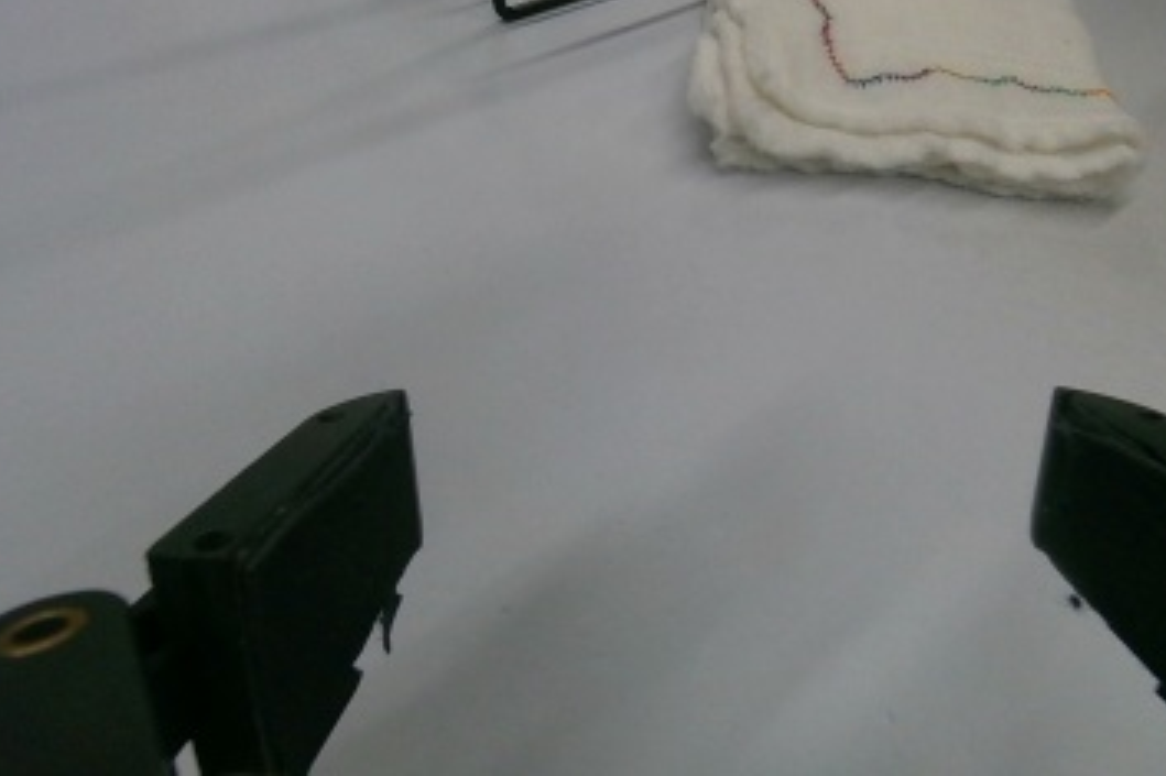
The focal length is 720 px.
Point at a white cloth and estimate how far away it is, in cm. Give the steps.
Position in the image: (933, 80)
Opposite edges: (692, 90), (1104, 90)
Size in pixels = 1104 - 692 = 412 px
Real size ~ 13.4 cm
Depth = focal length * real size / size in pixels = 720 * 13.4 / 412 = 23.4 cm
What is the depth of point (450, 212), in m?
0.191
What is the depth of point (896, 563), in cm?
14.7
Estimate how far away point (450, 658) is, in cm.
12.8
